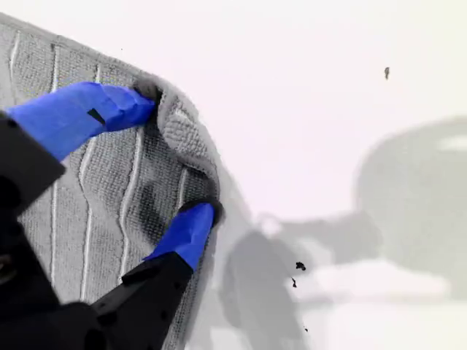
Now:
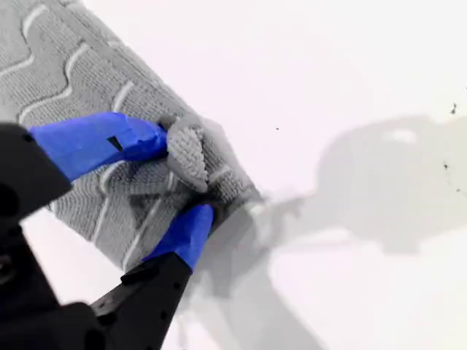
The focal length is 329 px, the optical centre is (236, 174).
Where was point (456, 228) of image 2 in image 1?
out of view
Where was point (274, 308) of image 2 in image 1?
out of view
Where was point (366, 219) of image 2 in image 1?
out of view
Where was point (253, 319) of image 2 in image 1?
out of view
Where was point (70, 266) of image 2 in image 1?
out of view
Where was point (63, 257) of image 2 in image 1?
out of view
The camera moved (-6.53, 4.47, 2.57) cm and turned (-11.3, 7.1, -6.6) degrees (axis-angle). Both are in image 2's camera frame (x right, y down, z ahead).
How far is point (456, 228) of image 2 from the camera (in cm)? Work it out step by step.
In image 1: out of view, so can't triangulate
Depth by eye ≈ 12.8 cm
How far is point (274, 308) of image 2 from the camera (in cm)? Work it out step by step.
In image 1: out of view, so can't triangulate
Depth by eye ≈ 17.5 cm
